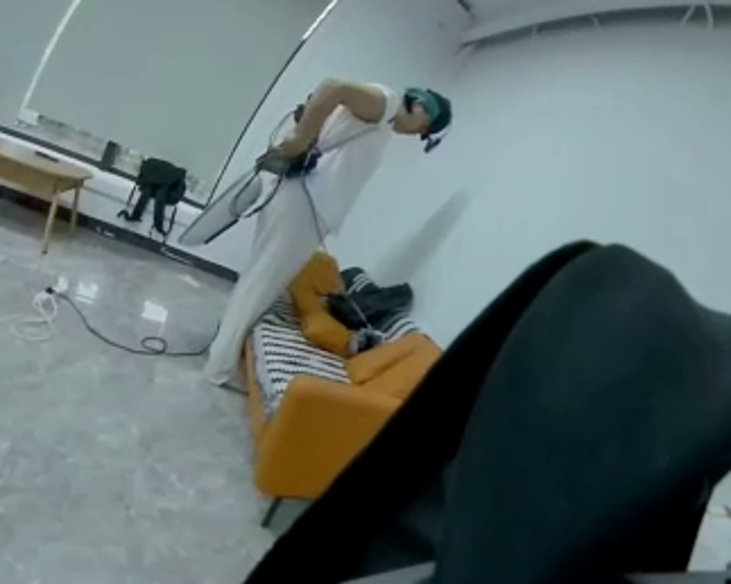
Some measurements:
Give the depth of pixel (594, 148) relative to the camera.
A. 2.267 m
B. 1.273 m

B

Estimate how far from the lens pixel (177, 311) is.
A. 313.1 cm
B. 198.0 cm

B

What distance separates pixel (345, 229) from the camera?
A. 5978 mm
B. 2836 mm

B

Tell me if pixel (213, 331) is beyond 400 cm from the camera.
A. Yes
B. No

B

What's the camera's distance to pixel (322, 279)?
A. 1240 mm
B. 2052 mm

B

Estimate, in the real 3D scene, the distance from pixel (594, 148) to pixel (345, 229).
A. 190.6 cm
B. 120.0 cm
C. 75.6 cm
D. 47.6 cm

A

